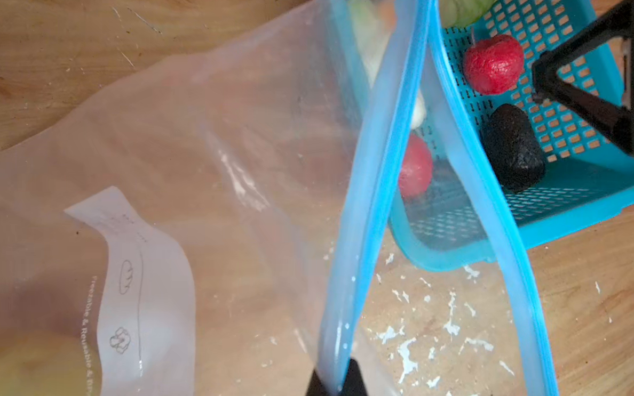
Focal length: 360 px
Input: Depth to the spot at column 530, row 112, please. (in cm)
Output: Roughly 37.9cm
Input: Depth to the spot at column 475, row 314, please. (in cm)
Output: Roughly 35.1cm
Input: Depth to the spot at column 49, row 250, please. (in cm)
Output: Roughly 27.6cm
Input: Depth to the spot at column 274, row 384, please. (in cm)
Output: Roughly 29.8cm
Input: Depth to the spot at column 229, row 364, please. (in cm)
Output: Roughly 29.3cm
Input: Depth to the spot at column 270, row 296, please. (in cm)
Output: Roughly 30.9cm
